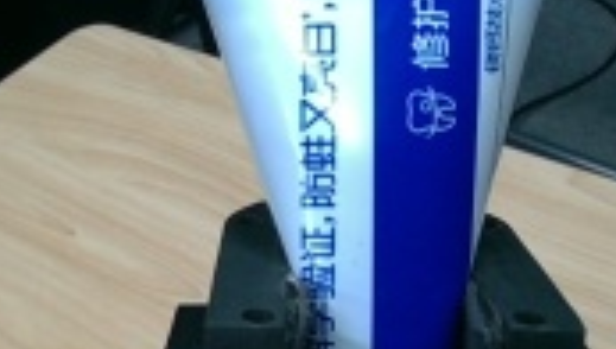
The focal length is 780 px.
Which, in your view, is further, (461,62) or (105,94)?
(105,94)

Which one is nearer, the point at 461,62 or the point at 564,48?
the point at 461,62

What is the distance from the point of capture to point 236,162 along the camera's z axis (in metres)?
0.47

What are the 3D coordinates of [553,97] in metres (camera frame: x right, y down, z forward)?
(0.472, -0.145, 1.511)

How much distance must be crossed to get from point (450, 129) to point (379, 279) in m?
0.02

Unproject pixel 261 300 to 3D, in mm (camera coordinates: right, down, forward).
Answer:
(-5, 13, 79)

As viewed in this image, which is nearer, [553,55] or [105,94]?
[105,94]

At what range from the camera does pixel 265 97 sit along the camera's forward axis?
0.08 meters

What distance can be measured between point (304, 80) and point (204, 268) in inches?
13.24

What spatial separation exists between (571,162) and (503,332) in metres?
1.38

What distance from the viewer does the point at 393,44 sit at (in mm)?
77

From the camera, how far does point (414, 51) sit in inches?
3.02

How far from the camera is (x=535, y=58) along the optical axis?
161.6 centimetres

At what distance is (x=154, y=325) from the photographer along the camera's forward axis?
0.38 metres

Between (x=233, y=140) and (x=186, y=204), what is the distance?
0.06 m

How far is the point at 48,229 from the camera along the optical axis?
44.6cm

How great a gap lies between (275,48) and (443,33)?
0.02 metres

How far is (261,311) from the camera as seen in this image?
7.7 centimetres

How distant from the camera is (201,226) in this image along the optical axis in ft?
1.41

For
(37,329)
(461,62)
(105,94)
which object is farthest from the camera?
(105,94)

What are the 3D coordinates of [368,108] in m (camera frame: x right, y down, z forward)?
(0.006, -0.006, 0.079)

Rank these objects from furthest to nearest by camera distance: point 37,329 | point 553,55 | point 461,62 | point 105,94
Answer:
1. point 553,55
2. point 105,94
3. point 37,329
4. point 461,62
